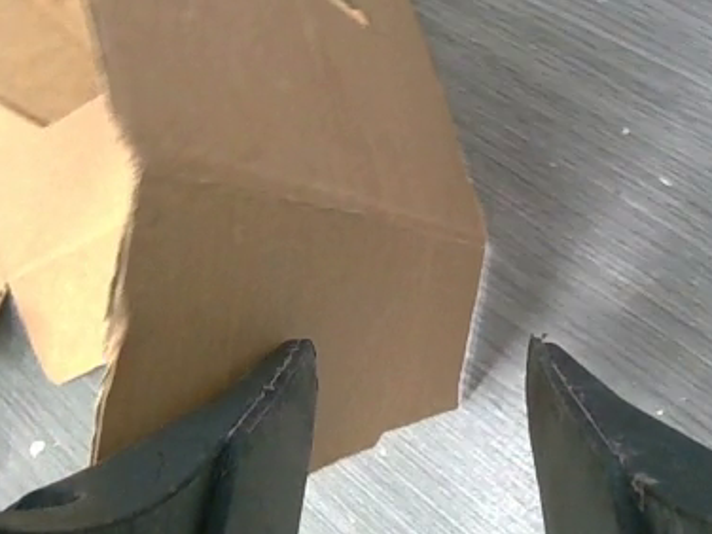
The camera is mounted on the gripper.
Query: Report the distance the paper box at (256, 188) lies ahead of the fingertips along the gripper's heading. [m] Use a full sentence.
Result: Only counting the approach direction, the paper box at (256, 188) is forward of the fingertip plane by 0.011 m.
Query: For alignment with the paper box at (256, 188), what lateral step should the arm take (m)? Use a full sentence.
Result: Measured sideways from the fingers, the position of the paper box at (256, 188) is 0.027 m to the left.
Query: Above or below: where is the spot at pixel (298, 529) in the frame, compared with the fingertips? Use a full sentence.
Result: In the frame, the spot at pixel (298, 529) is below the fingertips.
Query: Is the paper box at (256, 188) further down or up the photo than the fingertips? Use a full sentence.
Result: The paper box at (256, 188) is further up in the photo.
